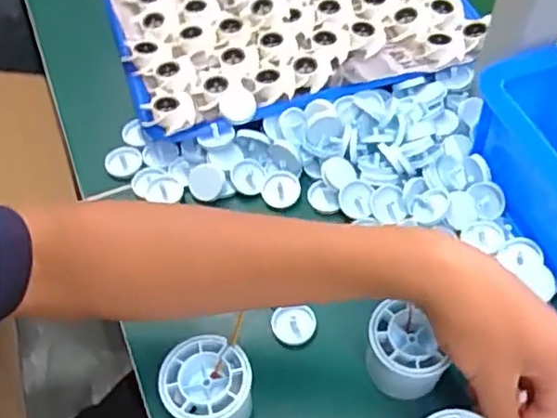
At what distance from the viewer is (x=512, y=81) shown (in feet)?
1.514

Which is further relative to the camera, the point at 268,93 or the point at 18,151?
the point at 18,151

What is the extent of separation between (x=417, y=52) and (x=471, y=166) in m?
0.130

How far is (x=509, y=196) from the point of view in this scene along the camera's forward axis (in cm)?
49.8

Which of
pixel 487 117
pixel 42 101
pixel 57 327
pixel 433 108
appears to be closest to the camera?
pixel 487 117

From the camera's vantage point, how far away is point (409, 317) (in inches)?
15.94

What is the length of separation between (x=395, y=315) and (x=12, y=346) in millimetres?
822

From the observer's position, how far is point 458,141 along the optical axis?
533mm

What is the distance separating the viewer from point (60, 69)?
36.38 inches

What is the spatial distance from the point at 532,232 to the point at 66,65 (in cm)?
70.9

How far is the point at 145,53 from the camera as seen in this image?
22.40 inches

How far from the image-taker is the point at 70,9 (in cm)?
86.7

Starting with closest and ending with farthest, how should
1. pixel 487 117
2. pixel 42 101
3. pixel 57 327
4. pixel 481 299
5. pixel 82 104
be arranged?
pixel 481 299 < pixel 487 117 < pixel 42 101 < pixel 82 104 < pixel 57 327

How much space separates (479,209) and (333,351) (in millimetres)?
159

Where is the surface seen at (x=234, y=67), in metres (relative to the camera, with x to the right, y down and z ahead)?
(-0.039, -0.127, 0.562)

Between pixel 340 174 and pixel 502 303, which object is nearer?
pixel 502 303

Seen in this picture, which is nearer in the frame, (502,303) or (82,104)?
(502,303)

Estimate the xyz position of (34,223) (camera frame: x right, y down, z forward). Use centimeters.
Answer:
(-13.4, 0.8, 34.4)

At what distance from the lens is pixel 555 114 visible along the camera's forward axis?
1.692 feet

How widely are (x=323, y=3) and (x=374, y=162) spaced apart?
0.187m

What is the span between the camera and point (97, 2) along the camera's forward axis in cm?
85.9

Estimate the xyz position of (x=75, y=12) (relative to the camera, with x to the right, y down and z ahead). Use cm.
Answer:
(-28.1, -27.2, 87.0)

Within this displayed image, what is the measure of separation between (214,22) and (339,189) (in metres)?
0.216
